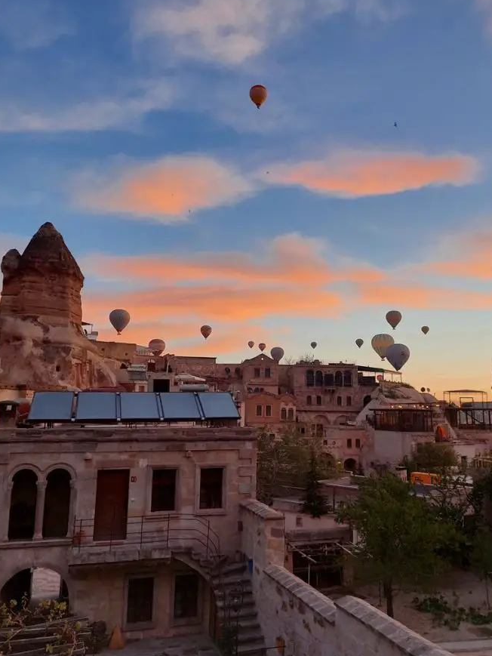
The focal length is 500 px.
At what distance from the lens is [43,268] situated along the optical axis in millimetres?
49738

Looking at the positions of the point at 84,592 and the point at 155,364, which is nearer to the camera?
the point at 84,592

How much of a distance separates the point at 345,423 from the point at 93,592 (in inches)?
2478

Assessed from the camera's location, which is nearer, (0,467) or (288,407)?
(0,467)

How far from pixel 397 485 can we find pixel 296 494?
1424 cm

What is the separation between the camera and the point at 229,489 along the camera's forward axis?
58.9 ft

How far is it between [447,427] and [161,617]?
5118 centimetres

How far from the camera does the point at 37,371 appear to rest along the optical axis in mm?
45310

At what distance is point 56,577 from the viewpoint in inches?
1026

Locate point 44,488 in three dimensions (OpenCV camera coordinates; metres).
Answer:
(-6.62, 5.29, 16.67)

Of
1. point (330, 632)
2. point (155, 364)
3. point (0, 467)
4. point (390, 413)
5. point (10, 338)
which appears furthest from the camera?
point (155, 364)

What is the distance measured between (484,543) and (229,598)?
33.1 ft

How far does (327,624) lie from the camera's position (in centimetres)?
1029

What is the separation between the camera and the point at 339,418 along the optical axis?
77980 millimetres

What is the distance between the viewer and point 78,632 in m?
8.94

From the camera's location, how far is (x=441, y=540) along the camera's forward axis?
1667 cm

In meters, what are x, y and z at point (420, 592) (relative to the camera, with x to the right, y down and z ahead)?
(6.67, 10.09, 18.82)

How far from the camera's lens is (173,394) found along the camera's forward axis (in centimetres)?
2050

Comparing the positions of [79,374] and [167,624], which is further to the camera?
[79,374]

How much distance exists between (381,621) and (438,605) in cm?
1117

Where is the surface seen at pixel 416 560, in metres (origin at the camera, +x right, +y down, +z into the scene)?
(5.64, 7.68, 16.29)

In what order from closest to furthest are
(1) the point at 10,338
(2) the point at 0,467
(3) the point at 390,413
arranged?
(2) the point at 0,467
(1) the point at 10,338
(3) the point at 390,413

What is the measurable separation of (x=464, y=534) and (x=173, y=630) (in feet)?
39.7
